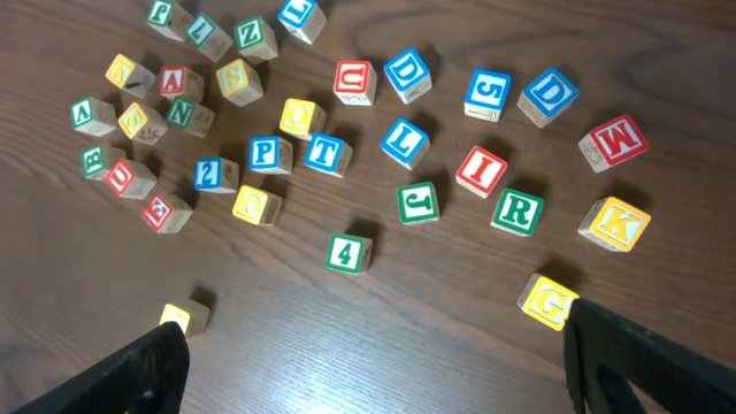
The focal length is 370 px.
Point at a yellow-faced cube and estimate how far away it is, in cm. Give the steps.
Location: (257, 207)
Endpoints: (237, 199), (277, 214)
Size in the image = √((277 − 237)² + (214 − 199)²) = 43 px
True size ≈ 3.9 cm
Distance from the camera = focal length × true size / size in the image = 370 × 3.9 / 43 = 33.6 cm
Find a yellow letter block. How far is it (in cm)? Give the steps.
Location: (545, 300)
Endpoints: (537, 320), (557, 283)
Size in the image = √((557 − 537)² + (320 − 283)²) = 42 px
True size ≈ 3.1 cm
Distance from the camera = focal length × true size / size in the image = 370 × 3.1 / 42 = 27.3 cm
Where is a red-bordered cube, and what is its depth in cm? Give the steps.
Location: (614, 143)
Endpoints: (603, 124), (621, 161)
Size in the image = √((621 − 603)² + (161 − 124)²) = 41 px
True size ≈ 3.0 cm
Distance from the camera = focal length × true size / size in the image = 370 × 3.0 / 41 = 27.1 cm
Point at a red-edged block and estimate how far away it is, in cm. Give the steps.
Location: (481, 170)
Endpoints: (470, 189), (491, 154)
Size in the image = √((491 − 470)² + (189 − 154)²) = 41 px
True size ≈ 3.1 cm
Distance from the camera = focal length × true size / size in the image = 370 × 3.1 / 41 = 28.0 cm
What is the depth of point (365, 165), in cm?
35.0
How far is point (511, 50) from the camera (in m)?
0.33
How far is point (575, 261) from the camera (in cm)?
29.6
